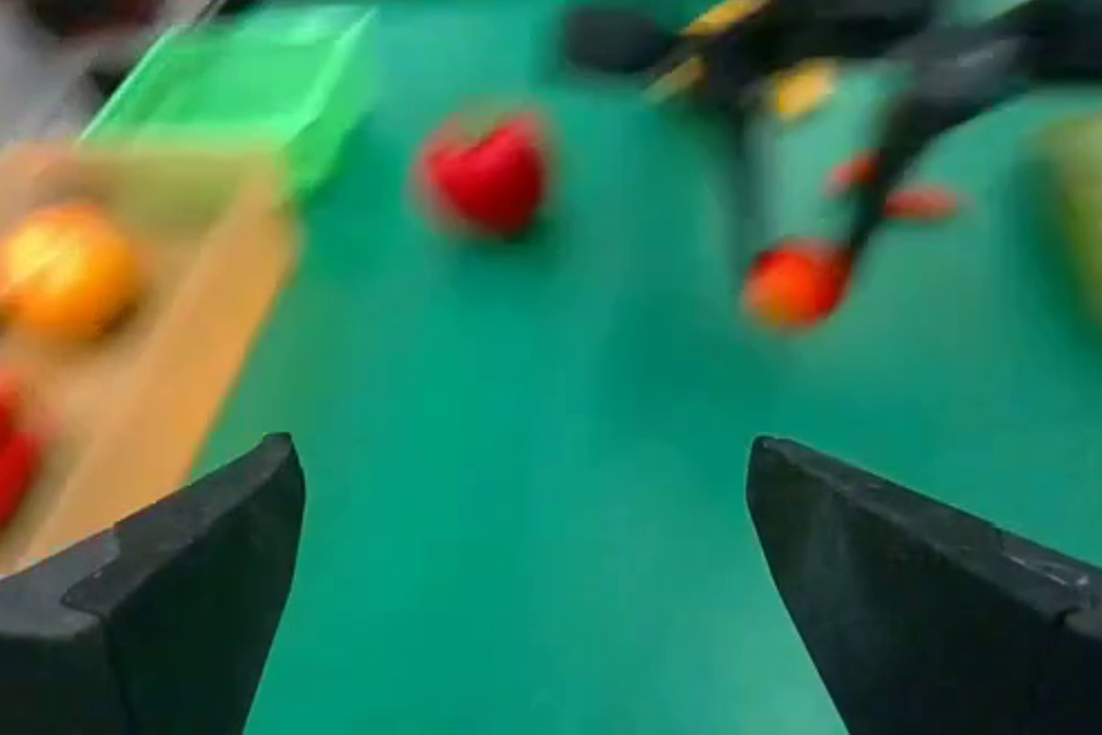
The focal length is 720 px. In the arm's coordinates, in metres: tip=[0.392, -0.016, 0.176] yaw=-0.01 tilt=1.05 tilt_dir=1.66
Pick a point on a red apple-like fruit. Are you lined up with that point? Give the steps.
Red apple-like fruit: pixel (486, 174)
Spot straight below the gripper: (588, 726)
Gap right in the image ~ -0.020 m
Gap up in the image ~ 0.229 m
Image right, in the arm's axes = (cos(yaw), sin(yaw)) = (cos(-0.01), sin(-0.01)) = (1.000, -0.010)
Image up, in the arm's axes = (-sin(yaw), cos(yaw)) = (0.010, 1.000)
Move = gap right * image right + gap up * image up = -0.020 * (1.000, -0.010) + 0.229 * (0.010, 1.000) = (-0.018, 0.229) m
Target = tip + move = (0.392, -0.016) + (-0.018, 0.229) = (0.374, 0.213) m
Distance to move = sqrt((-0.018)**2 + 0.229**2) = 0.230 m
Lined up (within 0.02 m)? 0.230 >= 0.02, so no
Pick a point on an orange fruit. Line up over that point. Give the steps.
Orange fruit: pixel (61, 268)
Spot straight below the gripper: (588, 726)
Gap right in the image ~ -0.244 m
Gap up in the image ~ 0.211 m
Image right, in the arm's axes = (cos(yaw), sin(yaw)) = (cos(-0.01), sin(-0.01)) = (1.000, -0.010)
Image up, in the arm's axes = (-sin(yaw), cos(yaw)) = (0.010, 1.000)
Move = gap right * image right + gap up * image up = -0.244 * (1.000, -0.010) + 0.211 * (0.010, 1.000) = (-0.242, 0.213) m
Target = tip + move = (0.392, -0.016) + (-0.242, 0.213) = (0.150, 0.197) m
Distance to move = sqrt((-0.242)**2 + 0.213**2) = 0.322 m
Lined up to begin with (within 0.02 m)? 0.322 >= 0.02, so no
